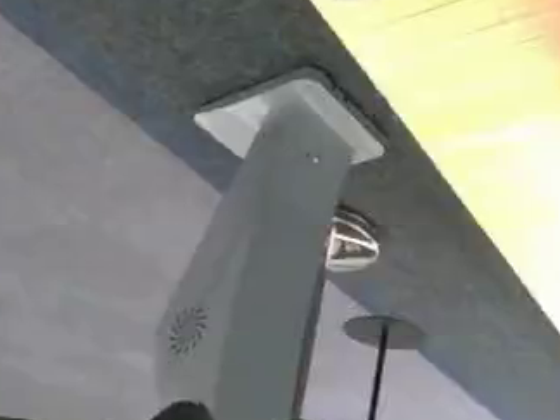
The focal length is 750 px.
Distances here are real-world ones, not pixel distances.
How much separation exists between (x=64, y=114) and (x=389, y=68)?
1.654 meters

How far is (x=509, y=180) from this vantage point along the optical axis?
0.334 meters

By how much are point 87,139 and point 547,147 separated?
171.0 cm

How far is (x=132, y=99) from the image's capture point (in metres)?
1.705

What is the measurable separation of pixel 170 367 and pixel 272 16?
65.9 centimetres

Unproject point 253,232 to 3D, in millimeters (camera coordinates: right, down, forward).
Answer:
(-50, 44, 1375)

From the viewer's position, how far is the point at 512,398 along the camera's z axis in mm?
2974

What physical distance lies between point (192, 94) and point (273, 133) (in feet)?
0.809

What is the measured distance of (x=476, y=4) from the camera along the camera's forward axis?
0.254 metres

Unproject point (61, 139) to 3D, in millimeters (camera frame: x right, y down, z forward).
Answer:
(-561, -177, 1934)

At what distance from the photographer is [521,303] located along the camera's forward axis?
221.2 centimetres

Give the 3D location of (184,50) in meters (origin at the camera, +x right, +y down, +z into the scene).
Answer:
(-0.191, -0.311, 1.519)

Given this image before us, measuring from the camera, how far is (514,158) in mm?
319

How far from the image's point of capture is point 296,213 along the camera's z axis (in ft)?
4.825

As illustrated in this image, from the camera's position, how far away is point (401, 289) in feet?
7.511

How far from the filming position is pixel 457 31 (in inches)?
10.44

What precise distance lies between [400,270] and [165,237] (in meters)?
0.723

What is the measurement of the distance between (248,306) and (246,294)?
2.2 centimetres
